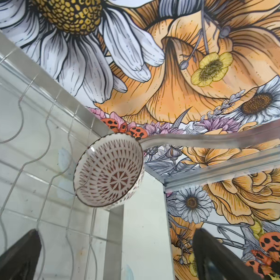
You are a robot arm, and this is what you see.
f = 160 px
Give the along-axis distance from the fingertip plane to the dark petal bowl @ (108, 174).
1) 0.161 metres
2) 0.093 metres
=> 1)
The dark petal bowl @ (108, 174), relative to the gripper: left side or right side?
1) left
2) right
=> 1)
